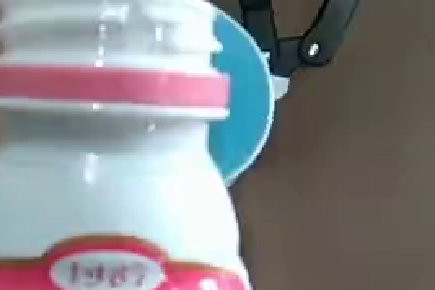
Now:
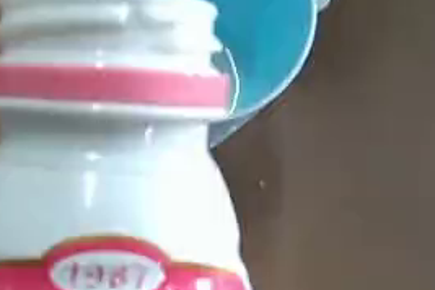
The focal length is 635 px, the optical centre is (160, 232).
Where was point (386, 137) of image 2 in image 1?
[346, 216]
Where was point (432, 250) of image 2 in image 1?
out of view
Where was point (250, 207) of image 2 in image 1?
hidden
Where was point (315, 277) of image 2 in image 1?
out of view
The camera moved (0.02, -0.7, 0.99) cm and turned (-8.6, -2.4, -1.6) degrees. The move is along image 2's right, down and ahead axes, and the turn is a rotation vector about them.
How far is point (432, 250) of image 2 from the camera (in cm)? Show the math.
Match in image 1: out of view, so can't triangulate
Estimated depth ~ 26.9 cm
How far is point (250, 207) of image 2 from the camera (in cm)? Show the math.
Match in image 1: hidden, so can't triangulate
Estimated depth ~ 26.8 cm
